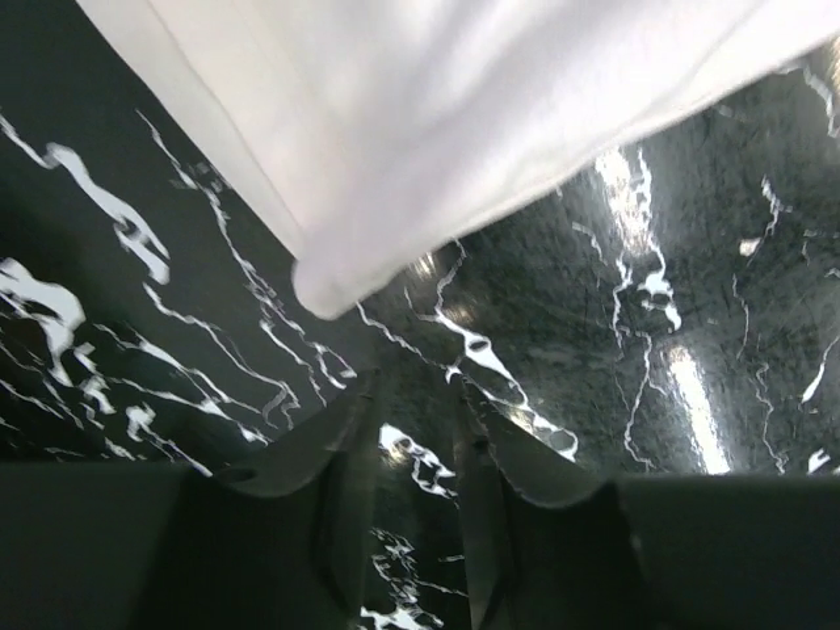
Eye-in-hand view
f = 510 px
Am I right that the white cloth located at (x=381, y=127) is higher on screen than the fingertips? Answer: Yes
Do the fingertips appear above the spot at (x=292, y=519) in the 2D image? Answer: Yes
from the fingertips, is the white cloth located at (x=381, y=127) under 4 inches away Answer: Yes
